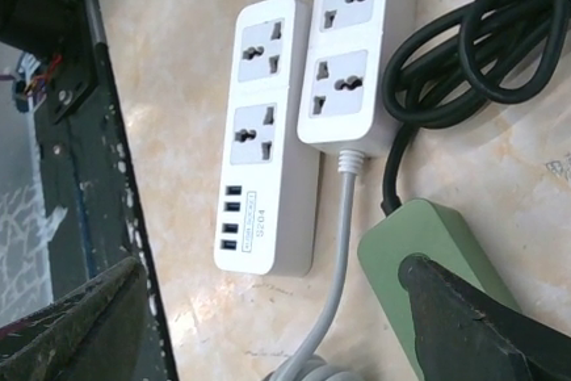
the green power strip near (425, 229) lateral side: right
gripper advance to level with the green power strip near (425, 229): 0.069 m
